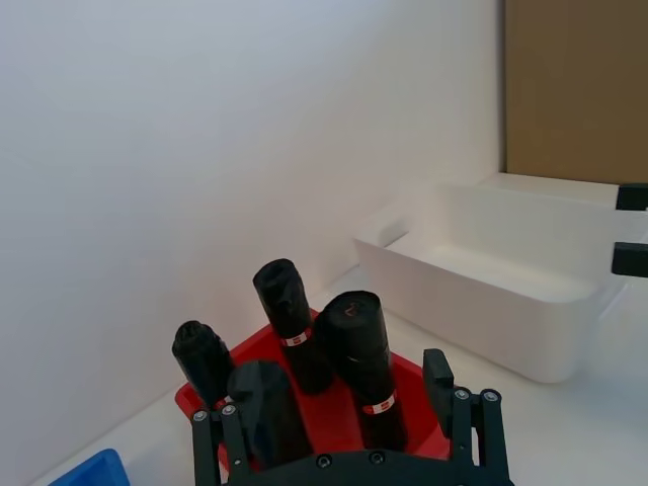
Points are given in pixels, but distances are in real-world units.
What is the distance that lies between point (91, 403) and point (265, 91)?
42.3cm

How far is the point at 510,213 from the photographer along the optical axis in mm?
540

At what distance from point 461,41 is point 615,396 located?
0.62 m

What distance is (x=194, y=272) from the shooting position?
0.50 m

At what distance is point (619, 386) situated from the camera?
1.235ft

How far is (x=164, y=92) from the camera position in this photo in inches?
16.98

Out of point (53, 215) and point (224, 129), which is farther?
point (224, 129)

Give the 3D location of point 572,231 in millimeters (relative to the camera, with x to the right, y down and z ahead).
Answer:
(303, -7, 486)

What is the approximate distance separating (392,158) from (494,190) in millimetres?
190

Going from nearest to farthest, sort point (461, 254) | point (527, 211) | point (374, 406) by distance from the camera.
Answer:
point (374, 406), point (527, 211), point (461, 254)

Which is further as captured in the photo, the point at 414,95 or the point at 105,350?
the point at 414,95

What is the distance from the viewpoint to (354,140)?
0.62 metres

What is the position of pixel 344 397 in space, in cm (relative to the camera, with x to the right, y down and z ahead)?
(2.1, 17.6, 43.7)

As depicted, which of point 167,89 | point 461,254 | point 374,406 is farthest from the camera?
point 461,254

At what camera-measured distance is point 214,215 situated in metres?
0.50

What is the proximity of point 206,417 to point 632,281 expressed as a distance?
550mm

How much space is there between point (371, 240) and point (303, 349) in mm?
213

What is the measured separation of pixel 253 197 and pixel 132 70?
19.9 cm

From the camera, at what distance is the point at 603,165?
2.357ft

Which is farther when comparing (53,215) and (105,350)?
(105,350)

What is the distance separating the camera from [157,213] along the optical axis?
453mm

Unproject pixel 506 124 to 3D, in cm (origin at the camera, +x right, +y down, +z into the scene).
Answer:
(38.0, -23.8, 83.4)

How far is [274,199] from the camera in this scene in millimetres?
548
